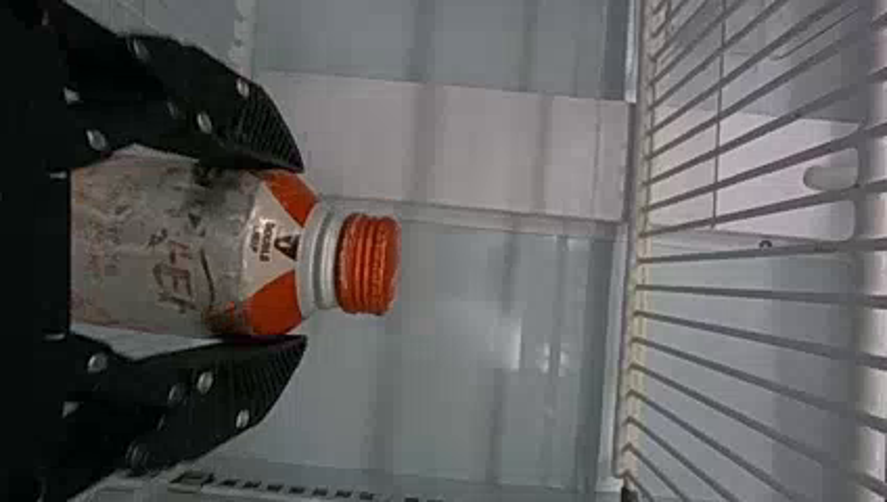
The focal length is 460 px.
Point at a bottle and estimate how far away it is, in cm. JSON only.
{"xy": [214, 252], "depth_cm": 14.0}
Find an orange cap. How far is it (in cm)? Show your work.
Location: (367, 260)
Endpoints: (368, 216), (368, 312)
Apparent span = 312 − 216 = 96 px
Actual span ≈ 3.4 cm
Depth = focal length × actual span / apparent span = 460 × 3.4 / 96 = 16.3 cm
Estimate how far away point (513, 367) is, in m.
0.311
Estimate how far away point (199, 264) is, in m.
0.141
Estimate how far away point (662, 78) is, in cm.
28.4
